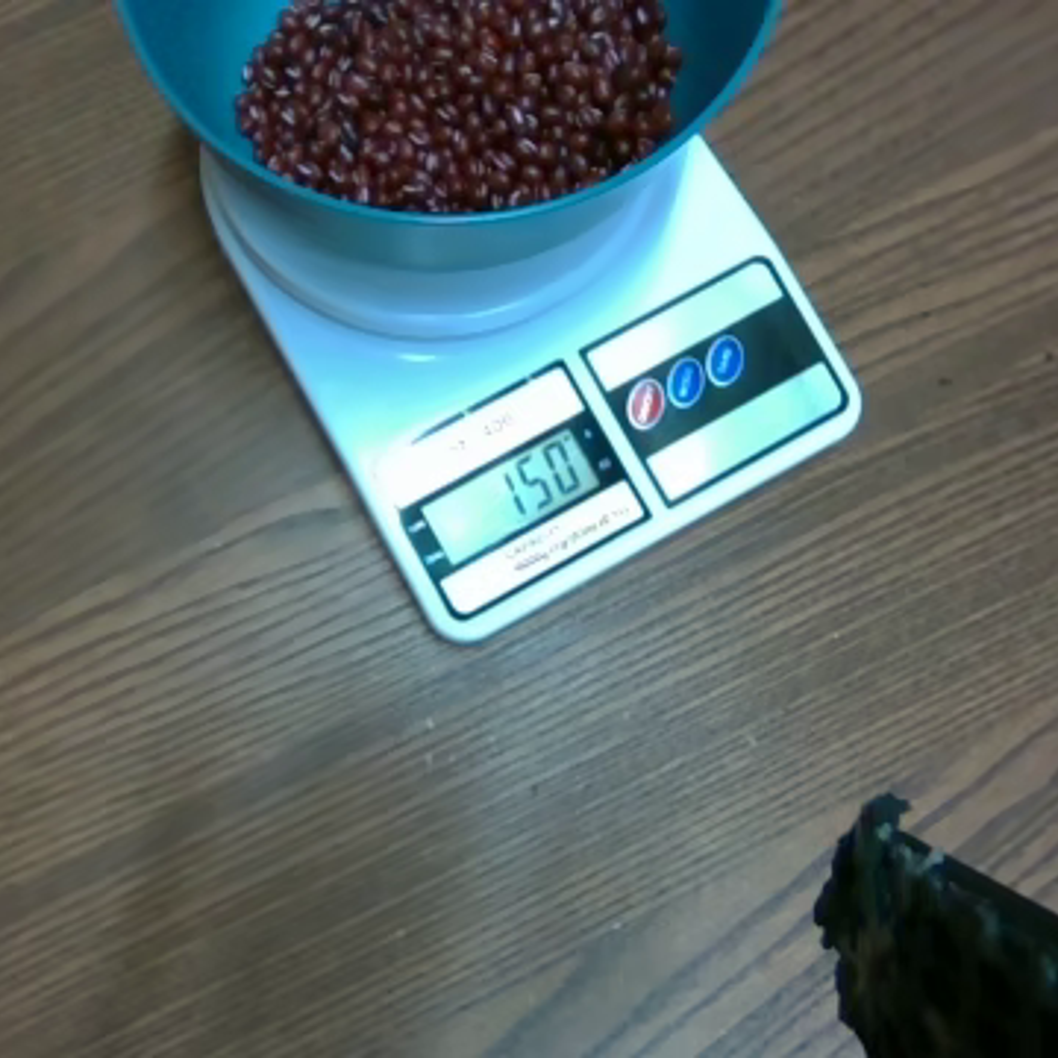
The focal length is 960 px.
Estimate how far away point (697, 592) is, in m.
0.300
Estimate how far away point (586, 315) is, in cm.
29.5
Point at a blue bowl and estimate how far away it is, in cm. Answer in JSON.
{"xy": [189, 60], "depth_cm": 25.8}
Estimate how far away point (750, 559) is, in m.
0.301
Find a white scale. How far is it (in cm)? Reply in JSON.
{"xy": [559, 395], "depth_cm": 29.2}
